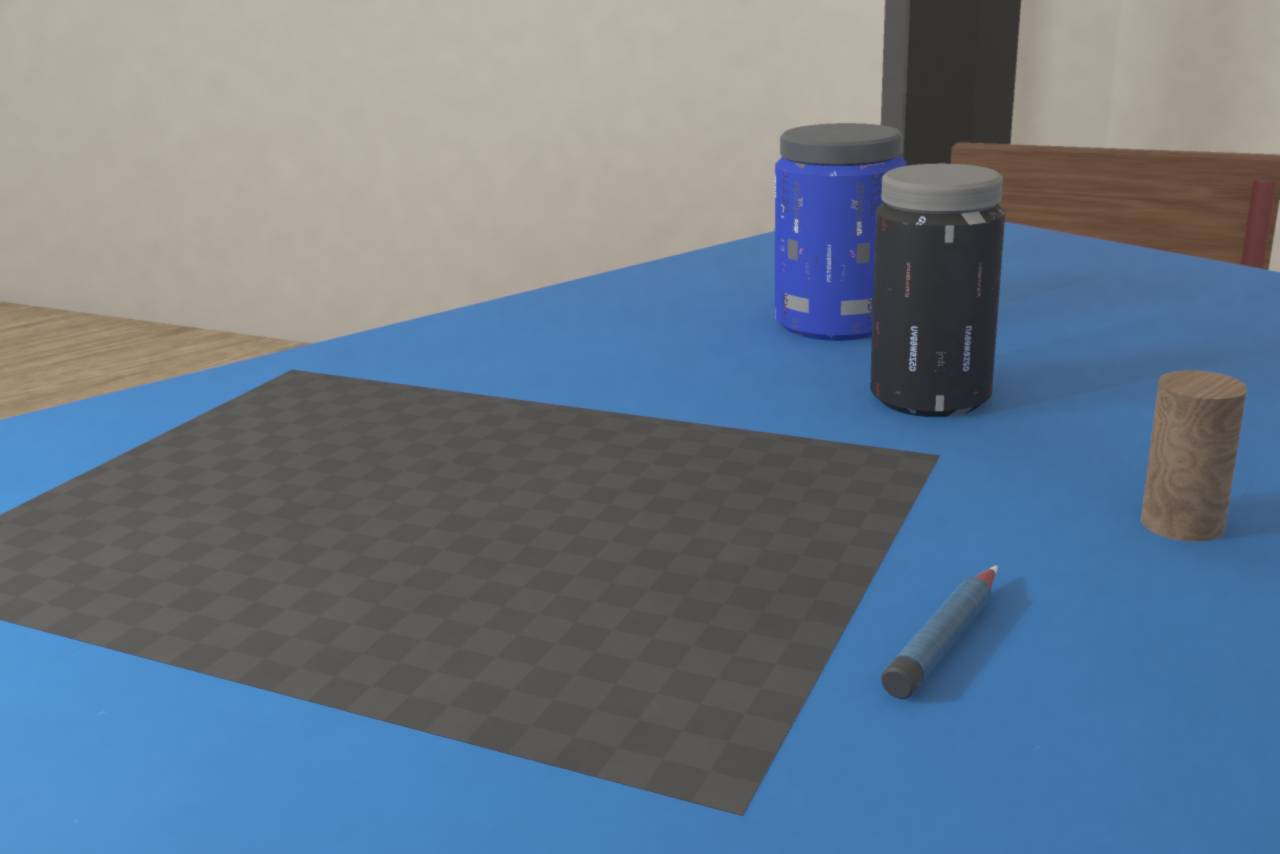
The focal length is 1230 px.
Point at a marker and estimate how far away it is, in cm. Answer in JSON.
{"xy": [937, 635], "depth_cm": 45.7}
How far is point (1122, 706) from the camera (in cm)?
43.2
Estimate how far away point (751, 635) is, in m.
0.48
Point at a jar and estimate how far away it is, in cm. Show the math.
Pixel: (829, 226)
Endpoints: (841, 123), (841, 340)
Size in pixels = 340 - 123 = 217 px
Real size ≈ 14.0 cm
Depth = focal length · real size / size in pixels = 1230 · 14.0 / 217 = 79.4 cm
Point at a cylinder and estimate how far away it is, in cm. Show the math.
Pixel: (1193, 454)
Endpoints: (1182, 540), (1204, 371)
Size in pixels = √((1204 - 1182)² + (540 - 371)²) = 170 px
Real size ≈ 7.5 cm
Depth = focal length · real size / size in pixels = 1230 · 7.5 / 170 = 54.3 cm
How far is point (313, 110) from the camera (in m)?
3.45
